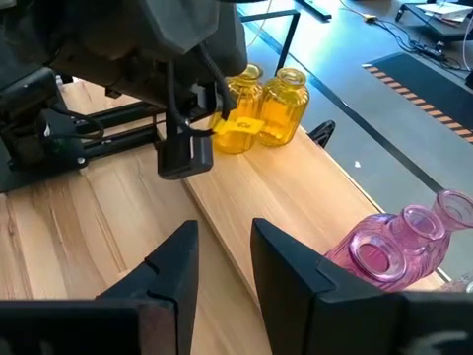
Question: Up or down, and how much, to bring the fingers in line with the amber vase located at (284, 95) in the wrist camera picture, in cm?
Answer: Up: 1.3 centimeters.

Question: What lateral offset separates the yellow tag located at (244, 124) from the gripper's fingertips, in cm?
Answer: Right: 5.0 centimeters.

Question: What is the depth gap between the gripper fingertips and the amber vase located at (284, 95), along the approach direction only, in cm?
Answer: 30.1 centimeters.

Question: What is the two-direction offset between the gripper axis and the pink vase located at (380, 251), in cm?
Answer: Right: 10.5 centimeters, then down: 5.7 centimeters.

